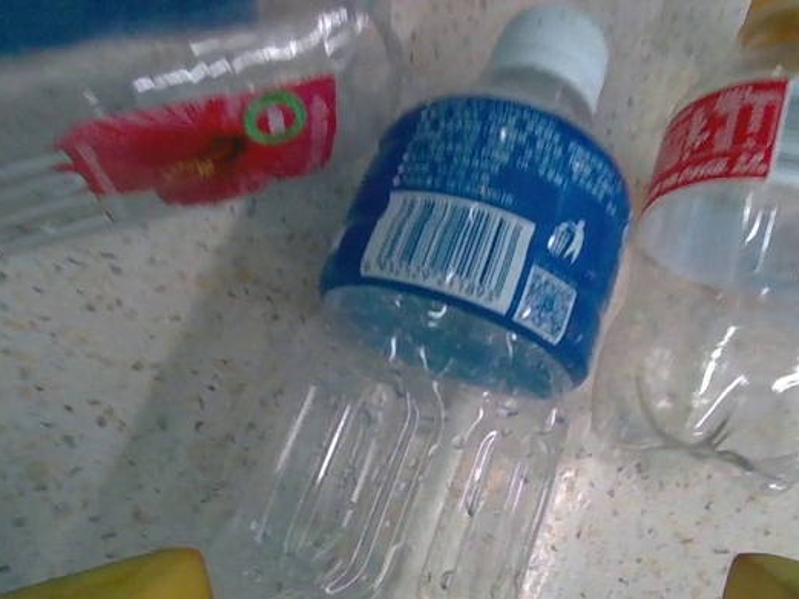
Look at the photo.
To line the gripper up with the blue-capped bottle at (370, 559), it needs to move 2.5 cm left.
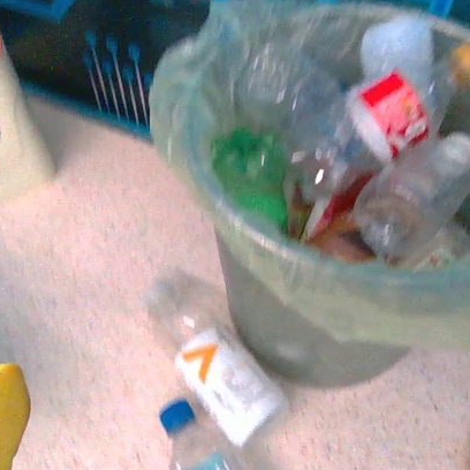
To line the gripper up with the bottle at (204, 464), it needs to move 3.9 cm left.
